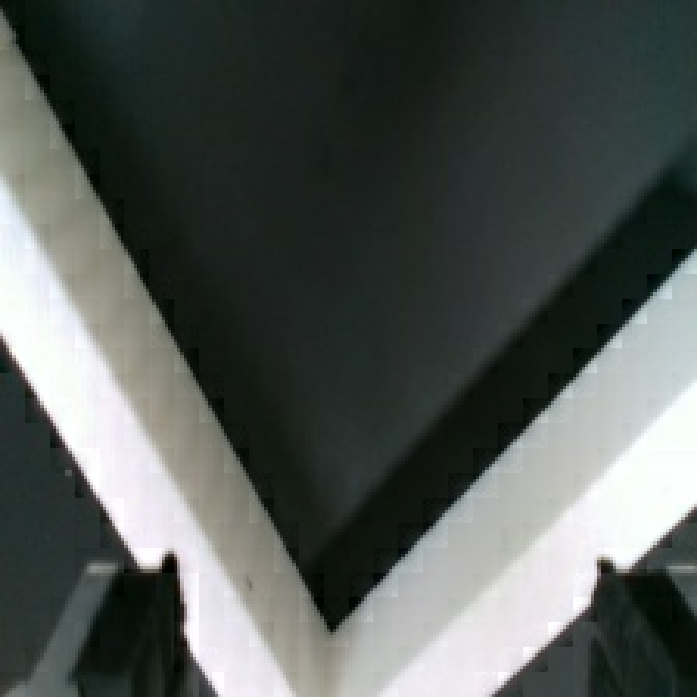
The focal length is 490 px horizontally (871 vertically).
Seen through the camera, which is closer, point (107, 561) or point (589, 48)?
point (589, 48)

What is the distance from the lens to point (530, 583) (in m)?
0.143

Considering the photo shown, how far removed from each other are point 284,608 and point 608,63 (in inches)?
5.45

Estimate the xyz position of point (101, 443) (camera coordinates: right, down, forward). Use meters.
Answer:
(-0.071, 0.016, 0.139)

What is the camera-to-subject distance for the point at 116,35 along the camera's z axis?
0.477 ft

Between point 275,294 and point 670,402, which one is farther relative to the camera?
point 275,294

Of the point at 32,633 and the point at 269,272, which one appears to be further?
the point at 32,633

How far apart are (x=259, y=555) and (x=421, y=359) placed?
2.58 inches

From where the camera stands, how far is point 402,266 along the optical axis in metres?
0.158

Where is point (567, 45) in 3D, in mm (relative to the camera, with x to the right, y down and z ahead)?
(62, -48, 142)

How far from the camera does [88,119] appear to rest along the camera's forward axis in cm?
15.1

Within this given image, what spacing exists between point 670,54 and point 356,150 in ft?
0.301

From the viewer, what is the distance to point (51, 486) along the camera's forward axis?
17.8 centimetres

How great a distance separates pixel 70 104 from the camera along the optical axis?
0.150 m

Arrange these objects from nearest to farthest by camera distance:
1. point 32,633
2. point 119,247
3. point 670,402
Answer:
point 670,402 → point 119,247 → point 32,633

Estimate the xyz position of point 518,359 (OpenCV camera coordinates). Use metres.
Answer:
(0.054, 0.003, 0.163)

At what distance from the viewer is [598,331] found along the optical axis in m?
0.160

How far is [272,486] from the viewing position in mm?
176

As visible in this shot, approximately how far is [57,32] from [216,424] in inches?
3.23

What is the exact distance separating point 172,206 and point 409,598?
0.348 ft

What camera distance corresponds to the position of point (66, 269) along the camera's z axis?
13.4cm

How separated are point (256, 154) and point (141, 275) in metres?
0.045

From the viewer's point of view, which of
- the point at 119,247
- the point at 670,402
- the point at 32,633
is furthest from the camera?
the point at 32,633
